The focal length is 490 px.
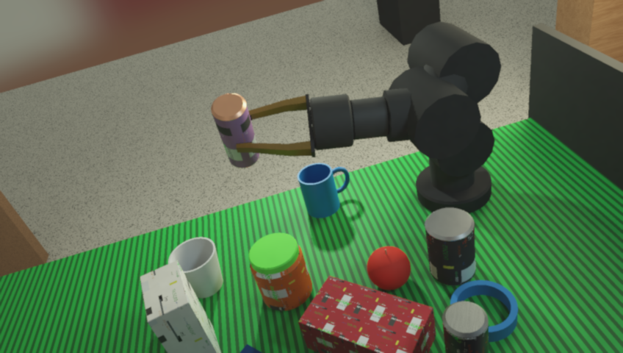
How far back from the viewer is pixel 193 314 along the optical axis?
675mm

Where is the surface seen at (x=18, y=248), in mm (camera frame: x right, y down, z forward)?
(-1433, 354, 2388)

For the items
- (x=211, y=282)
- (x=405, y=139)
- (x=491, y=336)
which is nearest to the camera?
(x=491, y=336)

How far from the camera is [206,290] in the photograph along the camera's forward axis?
0.876 m

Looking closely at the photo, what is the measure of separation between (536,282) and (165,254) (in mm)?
698

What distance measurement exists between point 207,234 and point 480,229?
1.790ft

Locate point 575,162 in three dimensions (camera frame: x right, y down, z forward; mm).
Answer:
(522, -28, 964)

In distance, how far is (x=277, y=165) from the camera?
8.983 ft

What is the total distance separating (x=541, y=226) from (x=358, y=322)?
389 mm

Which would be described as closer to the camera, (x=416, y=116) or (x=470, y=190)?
(x=416, y=116)

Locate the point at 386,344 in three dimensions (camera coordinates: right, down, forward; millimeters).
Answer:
(100, 226, 657)

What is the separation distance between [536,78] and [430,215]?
485mm

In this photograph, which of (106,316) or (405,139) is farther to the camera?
(106,316)

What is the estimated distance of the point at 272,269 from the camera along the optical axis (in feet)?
2.507

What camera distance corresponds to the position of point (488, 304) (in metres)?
0.750

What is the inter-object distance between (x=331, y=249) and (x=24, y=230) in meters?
2.049

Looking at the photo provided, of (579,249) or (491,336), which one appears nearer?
(491,336)

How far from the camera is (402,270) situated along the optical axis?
2.545 feet

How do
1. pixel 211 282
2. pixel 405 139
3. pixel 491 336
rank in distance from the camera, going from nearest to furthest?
pixel 491 336 → pixel 405 139 → pixel 211 282

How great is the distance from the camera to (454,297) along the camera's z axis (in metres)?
0.744

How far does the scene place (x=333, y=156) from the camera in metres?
2.692

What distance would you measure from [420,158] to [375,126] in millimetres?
366

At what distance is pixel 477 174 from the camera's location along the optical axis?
3.097 ft
